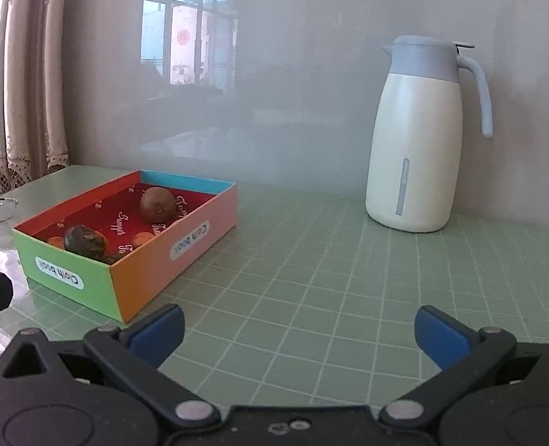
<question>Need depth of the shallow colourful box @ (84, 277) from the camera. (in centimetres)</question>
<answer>roughly 26.9 cm</answer>
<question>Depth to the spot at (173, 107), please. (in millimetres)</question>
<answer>roughly 663 mm</answer>
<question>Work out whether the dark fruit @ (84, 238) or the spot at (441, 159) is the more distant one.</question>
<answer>the spot at (441, 159)</answer>
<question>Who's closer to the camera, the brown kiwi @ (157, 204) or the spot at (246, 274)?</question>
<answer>the spot at (246, 274)</answer>
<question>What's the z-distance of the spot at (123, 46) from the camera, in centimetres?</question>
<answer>roughly 65.7 cm</answer>
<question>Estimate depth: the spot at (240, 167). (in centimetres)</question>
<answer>roughly 65.6 cm</answer>
